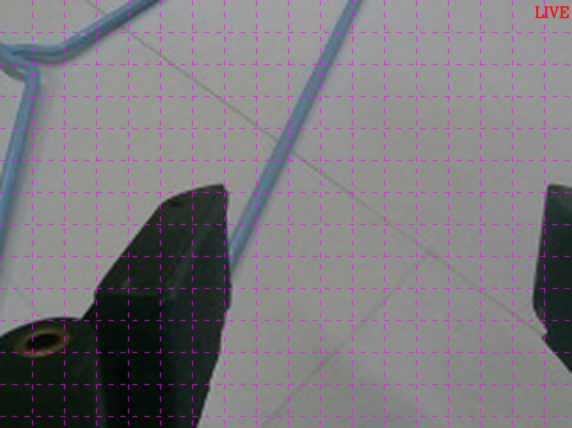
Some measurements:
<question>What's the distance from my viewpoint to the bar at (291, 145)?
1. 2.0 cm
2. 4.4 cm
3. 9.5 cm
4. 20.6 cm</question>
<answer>4</answer>
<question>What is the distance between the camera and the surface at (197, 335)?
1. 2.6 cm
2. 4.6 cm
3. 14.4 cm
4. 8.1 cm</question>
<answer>4</answer>
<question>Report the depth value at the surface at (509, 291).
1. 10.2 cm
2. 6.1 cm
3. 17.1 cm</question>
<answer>3</answer>
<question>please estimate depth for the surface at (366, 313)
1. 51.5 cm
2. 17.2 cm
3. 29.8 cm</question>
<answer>2</answer>
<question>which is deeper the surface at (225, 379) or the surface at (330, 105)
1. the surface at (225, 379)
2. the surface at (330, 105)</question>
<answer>2</answer>
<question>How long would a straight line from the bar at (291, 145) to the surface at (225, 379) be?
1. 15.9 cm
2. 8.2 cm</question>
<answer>2</answer>
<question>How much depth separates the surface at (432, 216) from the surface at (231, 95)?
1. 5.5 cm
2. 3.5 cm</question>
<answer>2</answer>
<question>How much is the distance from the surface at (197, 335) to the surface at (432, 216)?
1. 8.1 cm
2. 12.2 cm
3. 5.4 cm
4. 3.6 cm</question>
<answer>2</answer>
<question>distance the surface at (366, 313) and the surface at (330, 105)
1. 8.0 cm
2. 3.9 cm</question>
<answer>1</answer>
